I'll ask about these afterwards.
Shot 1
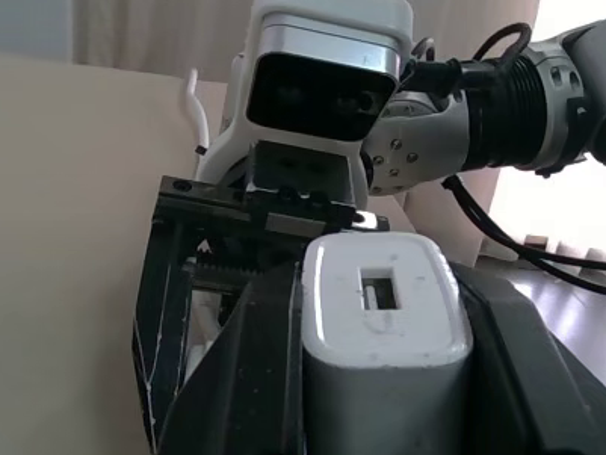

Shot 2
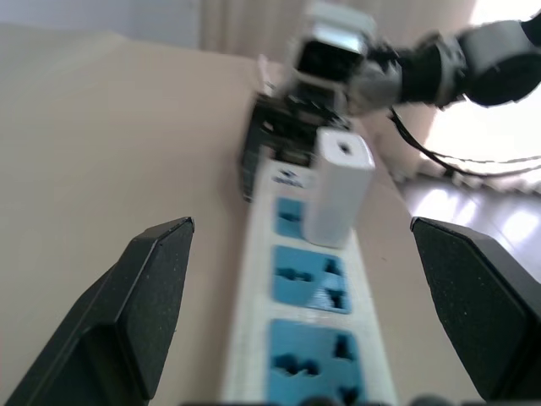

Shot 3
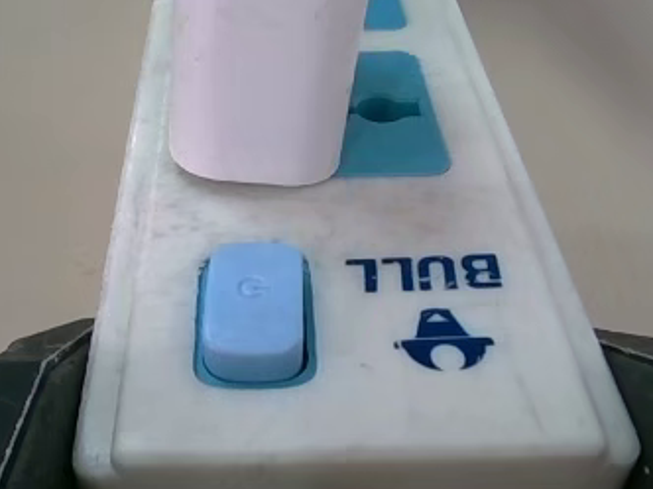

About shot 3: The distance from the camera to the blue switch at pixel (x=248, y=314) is 3.1 inches.
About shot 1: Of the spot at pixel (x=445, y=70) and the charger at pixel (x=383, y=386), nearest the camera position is the charger at pixel (x=383, y=386).
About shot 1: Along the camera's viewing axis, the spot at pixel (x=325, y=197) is 7.0 inches out.
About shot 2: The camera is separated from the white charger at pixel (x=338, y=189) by 5.5 inches.
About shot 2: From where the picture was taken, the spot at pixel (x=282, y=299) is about 4.9 inches away.
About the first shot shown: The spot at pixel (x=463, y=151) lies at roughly 11.4 inches from the camera.
